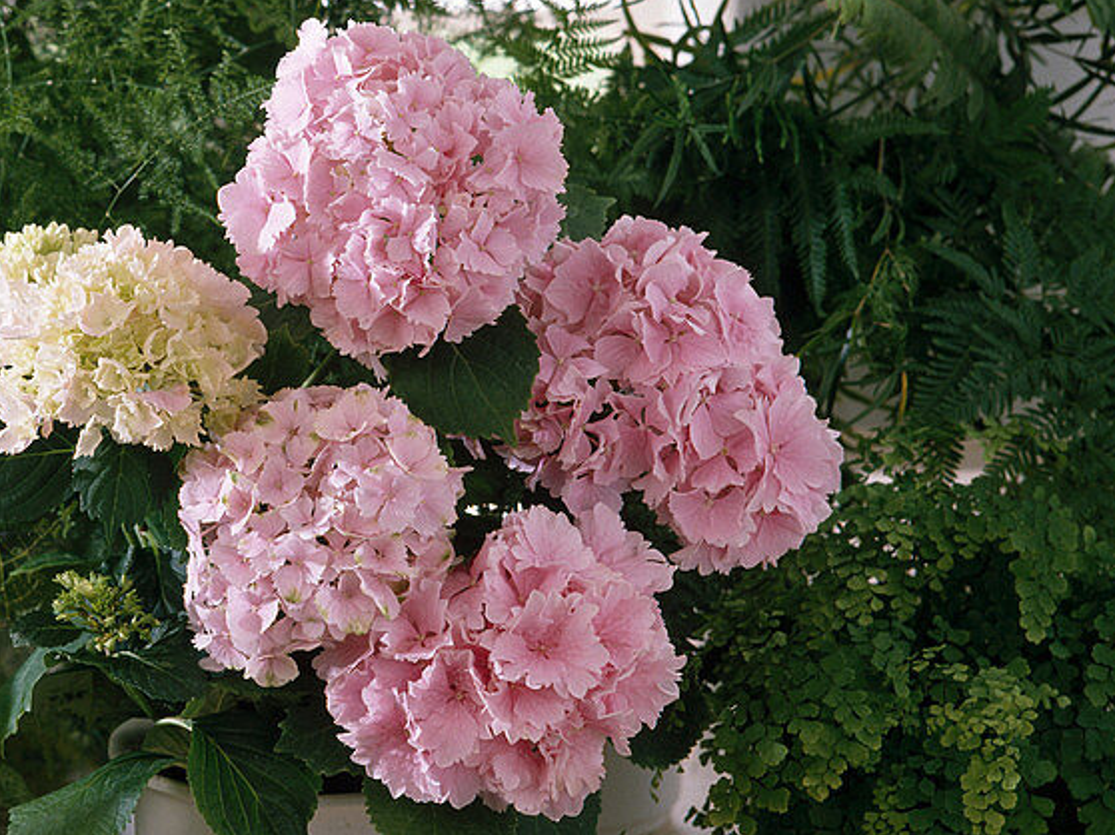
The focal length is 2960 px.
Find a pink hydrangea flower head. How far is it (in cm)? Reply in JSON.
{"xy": [670, 396], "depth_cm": 130.6}
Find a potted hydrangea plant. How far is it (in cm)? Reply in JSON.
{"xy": [366, 524], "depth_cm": 126.0}
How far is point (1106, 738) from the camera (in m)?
1.355
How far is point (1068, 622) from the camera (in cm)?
137.3
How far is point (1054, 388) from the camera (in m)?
1.513
